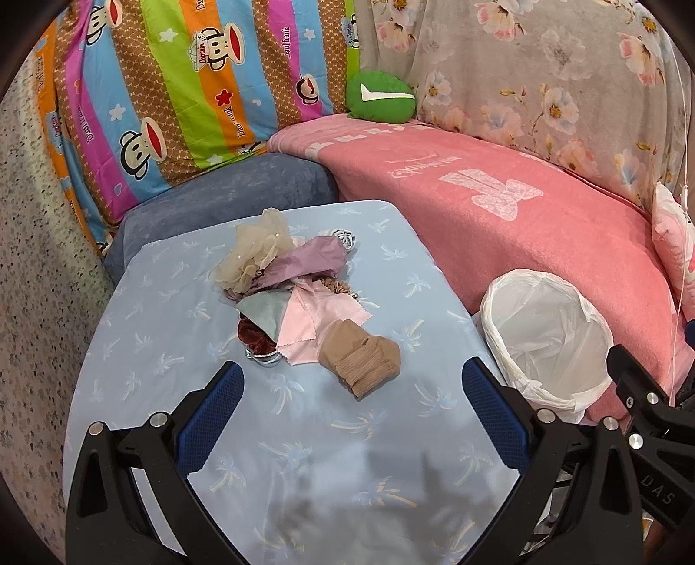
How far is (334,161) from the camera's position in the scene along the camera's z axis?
77.2 centimetres

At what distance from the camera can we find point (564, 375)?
0.360 meters

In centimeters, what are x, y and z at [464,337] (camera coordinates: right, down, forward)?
(14.5, 7.0, 32.3)

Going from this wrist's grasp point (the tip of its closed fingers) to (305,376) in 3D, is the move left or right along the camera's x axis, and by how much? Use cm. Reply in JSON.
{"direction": "left", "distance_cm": 5.6}

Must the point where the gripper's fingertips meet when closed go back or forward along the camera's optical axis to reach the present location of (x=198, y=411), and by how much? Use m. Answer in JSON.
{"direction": "back", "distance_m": 0.060}

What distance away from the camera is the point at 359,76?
1.042 m

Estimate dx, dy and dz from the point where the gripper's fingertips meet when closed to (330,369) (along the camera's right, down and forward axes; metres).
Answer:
(-0.026, 0.062, 0.161)

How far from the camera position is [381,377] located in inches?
10.77

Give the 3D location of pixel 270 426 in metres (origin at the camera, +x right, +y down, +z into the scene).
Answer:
(-0.090, 0.154, 0.249)

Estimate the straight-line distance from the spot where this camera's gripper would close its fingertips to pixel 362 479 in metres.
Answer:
0.174

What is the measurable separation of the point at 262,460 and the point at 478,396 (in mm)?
236

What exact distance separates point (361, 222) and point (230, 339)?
33.9 cm

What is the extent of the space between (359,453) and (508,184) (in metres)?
0.690

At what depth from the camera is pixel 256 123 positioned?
909 millimetres

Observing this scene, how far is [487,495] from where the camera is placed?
0.179m

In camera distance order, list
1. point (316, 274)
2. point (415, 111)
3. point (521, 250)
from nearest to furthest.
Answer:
point (316, 274)
point (521, 250)
point (415, 111)

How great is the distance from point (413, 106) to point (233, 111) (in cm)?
84.8

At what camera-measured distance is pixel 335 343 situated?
297 millimetres

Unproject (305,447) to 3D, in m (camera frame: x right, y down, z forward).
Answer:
(-0.050, 0.168, 0.233)

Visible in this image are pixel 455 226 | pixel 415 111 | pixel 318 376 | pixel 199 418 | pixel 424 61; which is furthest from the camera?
pixel 415 111

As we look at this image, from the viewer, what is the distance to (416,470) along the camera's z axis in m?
0.212

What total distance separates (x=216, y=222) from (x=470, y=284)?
66.7 centimetres

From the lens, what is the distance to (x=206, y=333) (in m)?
0.341

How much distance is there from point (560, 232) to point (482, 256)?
199mm

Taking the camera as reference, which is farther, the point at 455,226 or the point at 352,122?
the point at 352,122

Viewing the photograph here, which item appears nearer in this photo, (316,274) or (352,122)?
(316,274)

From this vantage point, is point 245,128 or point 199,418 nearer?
point 199,418
